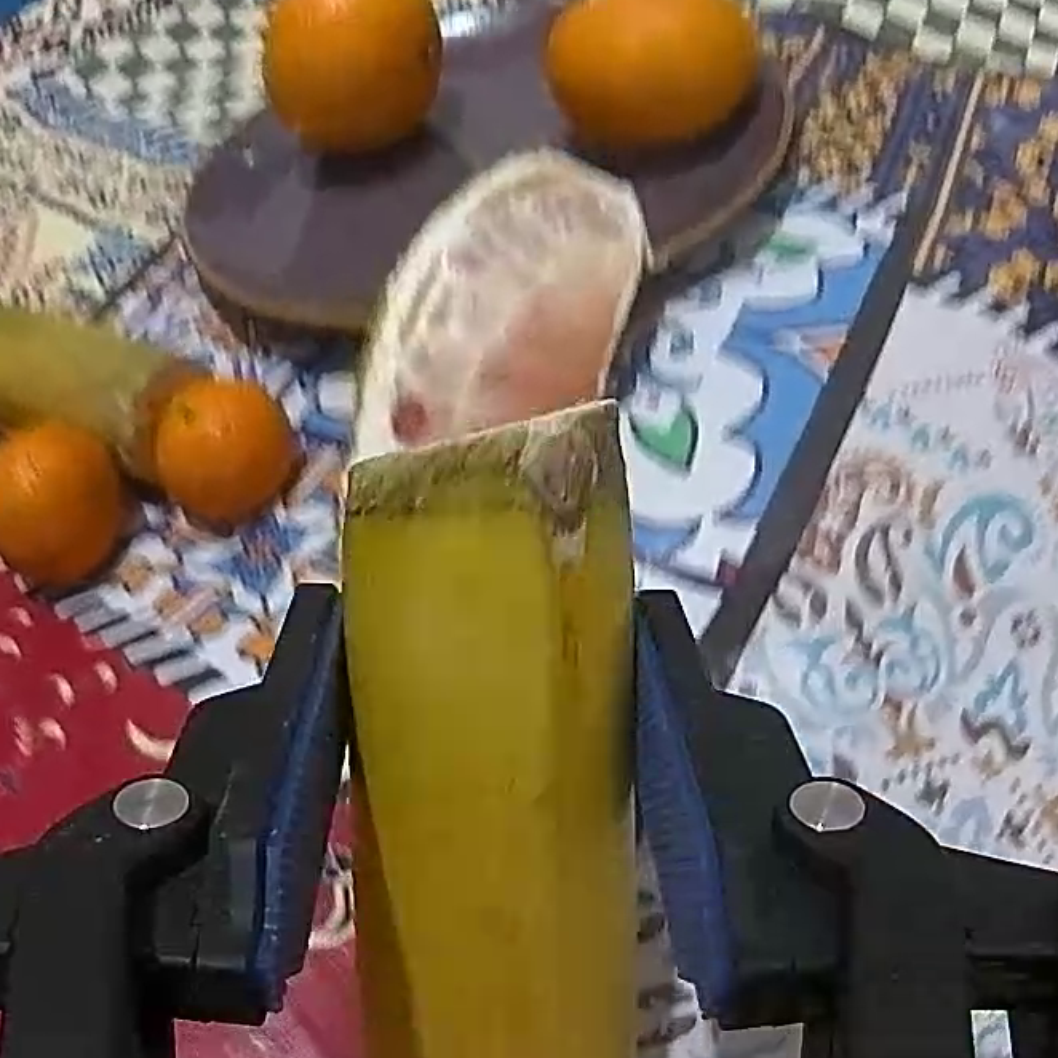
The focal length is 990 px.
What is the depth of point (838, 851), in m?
0.071
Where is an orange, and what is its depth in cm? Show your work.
Position in the image: (349, 39)
Edge pixels: (262, 55), (440, 55)
Apparent size = 440 - 262 = 178 px
Physical size: about 5.8 cm
Depth = focal length * physical size / apparent size = 990 * 5.8 / 178 = 32.3 cm
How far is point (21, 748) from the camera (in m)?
0.179
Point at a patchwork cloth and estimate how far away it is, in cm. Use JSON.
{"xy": [1033, 449], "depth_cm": 19.7}
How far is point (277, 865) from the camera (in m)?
0.074
